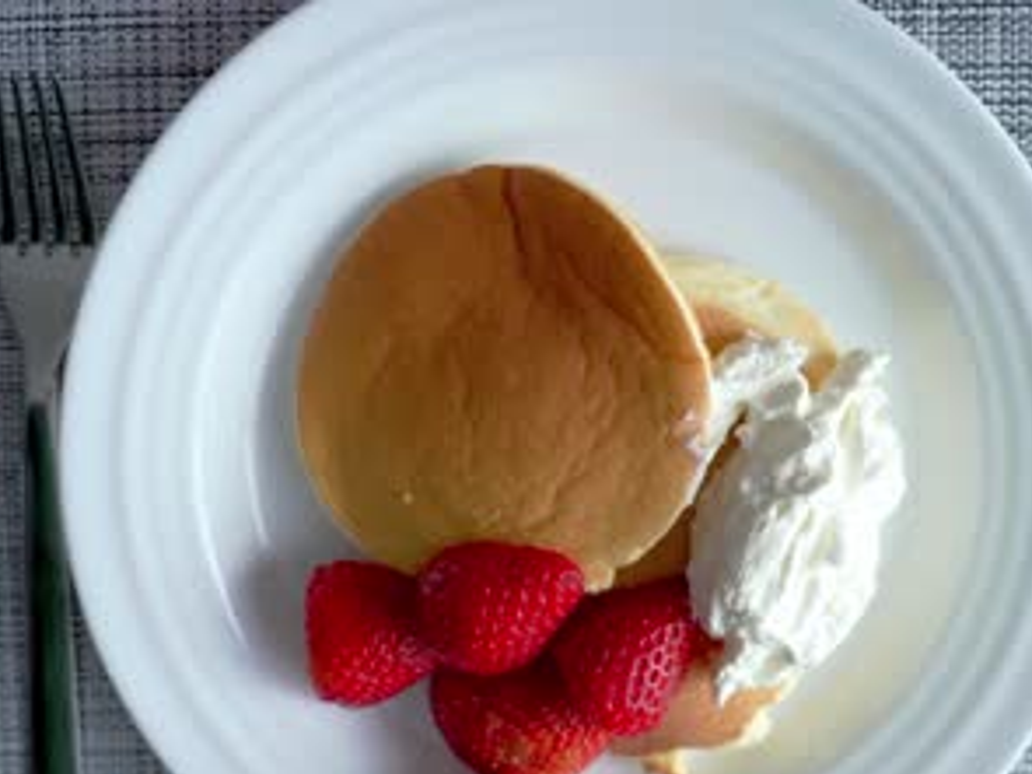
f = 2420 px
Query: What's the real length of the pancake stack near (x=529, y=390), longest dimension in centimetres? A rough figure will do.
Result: I'd guess 16 cm.
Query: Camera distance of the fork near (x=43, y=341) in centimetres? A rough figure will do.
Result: It's roughly 63 cm from the lens.
